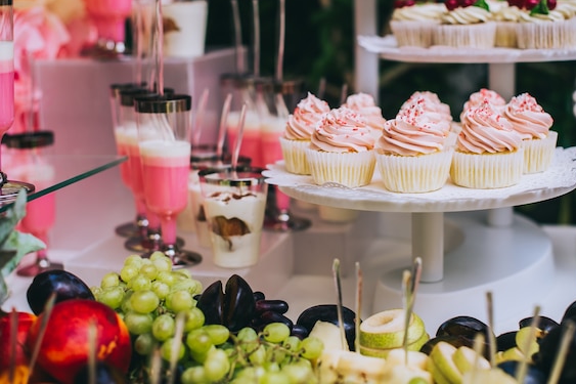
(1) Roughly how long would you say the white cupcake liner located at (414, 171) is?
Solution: Approximately 6.1 cm.
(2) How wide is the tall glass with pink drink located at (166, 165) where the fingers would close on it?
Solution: Approximately 4.5 cm.
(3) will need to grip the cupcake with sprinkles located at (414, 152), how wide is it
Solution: Approximately 6.7 cm.
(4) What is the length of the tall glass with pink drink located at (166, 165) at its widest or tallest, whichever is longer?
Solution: Approximately 16.5 cm.
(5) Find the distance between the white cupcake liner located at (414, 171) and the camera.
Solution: Approximately 117.8 cm.
